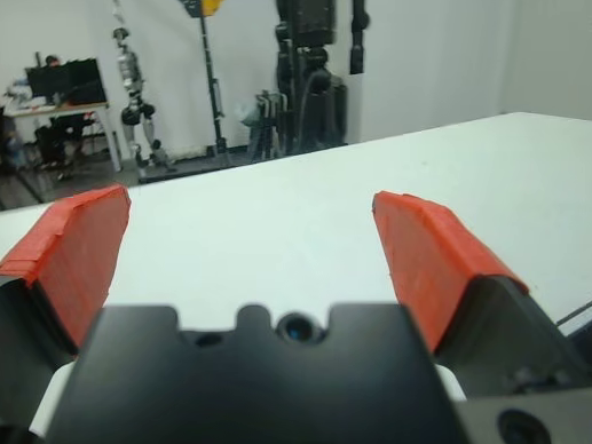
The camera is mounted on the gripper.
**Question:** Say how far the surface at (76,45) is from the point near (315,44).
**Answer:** About 3.01 m.

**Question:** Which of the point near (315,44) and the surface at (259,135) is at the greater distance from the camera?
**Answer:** The surface at (259,135).

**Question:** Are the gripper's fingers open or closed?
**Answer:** Open

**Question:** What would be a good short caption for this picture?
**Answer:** Robot gripper over an empty white table

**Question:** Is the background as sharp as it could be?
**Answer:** No, the things in the background look soft and a bit blurry.

